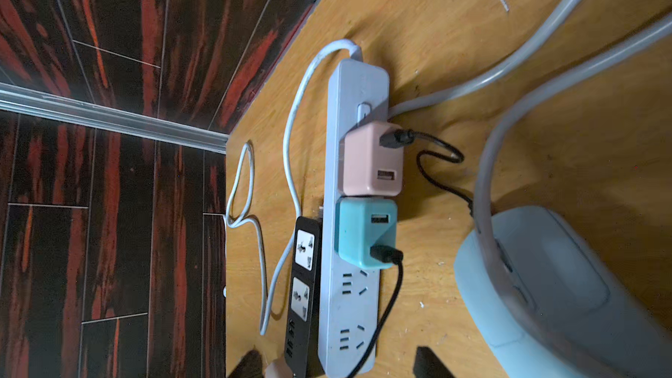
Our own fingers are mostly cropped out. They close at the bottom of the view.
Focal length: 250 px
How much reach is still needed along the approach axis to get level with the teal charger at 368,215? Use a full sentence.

Measured along the approach axis, the fingertips are short of the teal charger at 368,215 by 70 mm.

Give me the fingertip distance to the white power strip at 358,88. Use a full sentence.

The gap between the jaw tips and the white power strip at 358,88 is about 164 mm.

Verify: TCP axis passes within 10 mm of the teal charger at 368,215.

Nope.

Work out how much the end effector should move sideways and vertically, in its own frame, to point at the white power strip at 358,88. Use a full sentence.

To line the gripper up with the white power strip at 358,88 in its own frame, it should move 13 mm to the right and 87 mm up.

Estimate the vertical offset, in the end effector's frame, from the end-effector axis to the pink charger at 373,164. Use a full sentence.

The up/down move of the end effector in its own frame that lines it up with the pink charger at 373,164 is 51 mm up.

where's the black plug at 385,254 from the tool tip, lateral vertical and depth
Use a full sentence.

Relative to the jaws and in their own frame, the black plug at 385,254 is 24 mm to the right, 10 mm up and 55 mm forward.

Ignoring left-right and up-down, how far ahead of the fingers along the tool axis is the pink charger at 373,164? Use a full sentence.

Depth-wise, along the approach, the pink charger at 373,164 lies in front of the fingers by 80 mm.

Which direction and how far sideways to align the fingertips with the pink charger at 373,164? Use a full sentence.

Measured sideways from the fingers, the position of the pink charger at 373,164 is 18 mm to the right.

